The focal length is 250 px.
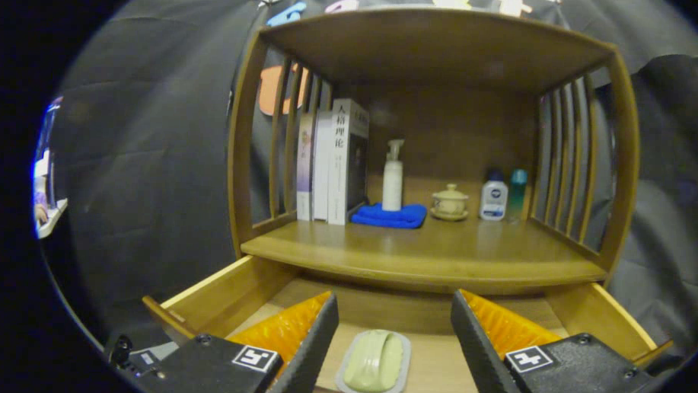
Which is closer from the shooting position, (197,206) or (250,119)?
(250,119)

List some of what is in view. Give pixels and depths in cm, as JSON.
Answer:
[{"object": "pale green soap bar", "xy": [374, 361], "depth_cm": 21.1}, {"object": "white pump bottle", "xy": [393, 177], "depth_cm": 54.6}, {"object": "folded blue cloth", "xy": [389, 215], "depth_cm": 46.3}, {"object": "small lidded cup", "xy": [450, 202], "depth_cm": 48.2}, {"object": "grey oval dish", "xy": [402, 375], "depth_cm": 19.5}, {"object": "countertop", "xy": [431, 256], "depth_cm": 30.7}]

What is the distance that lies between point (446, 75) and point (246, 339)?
56.2cm

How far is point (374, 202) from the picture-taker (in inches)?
24.35

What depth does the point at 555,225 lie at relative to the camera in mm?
342

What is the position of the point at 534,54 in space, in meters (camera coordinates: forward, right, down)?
(0.230, 0.267, -0.262)

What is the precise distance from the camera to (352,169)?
0.487 m

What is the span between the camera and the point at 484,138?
50.4 centimetres

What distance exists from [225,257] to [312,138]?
115.2cm

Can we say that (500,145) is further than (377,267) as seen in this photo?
Yes

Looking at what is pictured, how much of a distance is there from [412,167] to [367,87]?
0.264 meters

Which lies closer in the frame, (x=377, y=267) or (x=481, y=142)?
(x=377, y=267)

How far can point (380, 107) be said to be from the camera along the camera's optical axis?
0.574 metres

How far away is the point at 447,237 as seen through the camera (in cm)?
38.7

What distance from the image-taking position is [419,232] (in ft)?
1.371

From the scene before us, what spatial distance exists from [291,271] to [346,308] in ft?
0.448

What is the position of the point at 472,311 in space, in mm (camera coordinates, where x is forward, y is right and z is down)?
(103, 61, 71)

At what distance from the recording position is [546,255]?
0.266m
